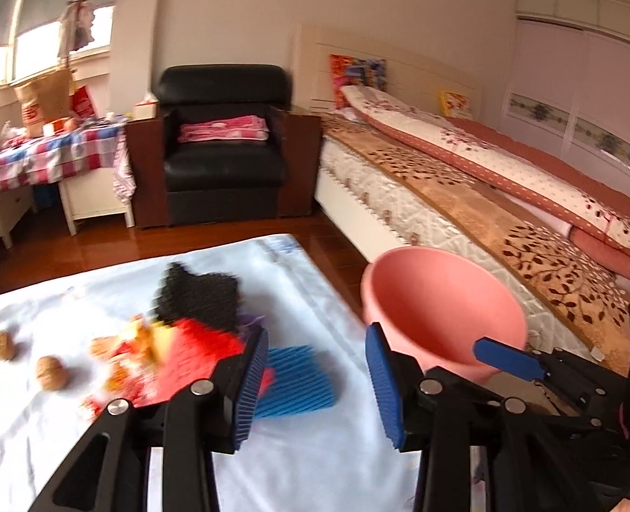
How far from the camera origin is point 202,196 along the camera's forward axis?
1268 millimetres

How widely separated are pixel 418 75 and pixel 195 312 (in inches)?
90.31

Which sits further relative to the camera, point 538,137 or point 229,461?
point 538,137

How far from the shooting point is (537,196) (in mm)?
640

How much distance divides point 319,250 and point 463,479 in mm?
1297

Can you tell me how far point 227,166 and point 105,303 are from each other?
107.5 centimetres

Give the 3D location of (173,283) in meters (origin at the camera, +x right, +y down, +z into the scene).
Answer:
(-0.132, 0.025, 0.250)

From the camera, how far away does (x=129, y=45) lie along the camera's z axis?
1.149 m

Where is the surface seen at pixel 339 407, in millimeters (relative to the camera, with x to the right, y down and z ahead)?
(22, 135, 236)

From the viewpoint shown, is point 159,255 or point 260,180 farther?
point 260,180

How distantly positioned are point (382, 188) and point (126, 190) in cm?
108.0

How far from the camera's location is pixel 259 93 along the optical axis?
60.87 inches

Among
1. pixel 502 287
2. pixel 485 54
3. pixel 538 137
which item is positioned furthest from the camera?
pixel 538 137

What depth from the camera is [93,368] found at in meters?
0.216

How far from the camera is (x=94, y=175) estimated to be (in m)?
1.066

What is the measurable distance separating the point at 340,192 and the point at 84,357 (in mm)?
1177

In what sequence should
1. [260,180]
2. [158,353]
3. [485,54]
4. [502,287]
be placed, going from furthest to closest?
[485,54] > [260,180] > [502,287] > [158,353]

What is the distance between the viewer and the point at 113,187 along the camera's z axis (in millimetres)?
1093

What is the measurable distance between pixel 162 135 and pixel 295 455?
126.4 centimetres

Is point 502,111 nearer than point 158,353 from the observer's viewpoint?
No

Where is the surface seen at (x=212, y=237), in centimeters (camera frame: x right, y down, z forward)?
(-47.5, -8.5, 130.1)

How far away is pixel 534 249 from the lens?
1.718 feet

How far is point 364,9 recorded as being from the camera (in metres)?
1.505
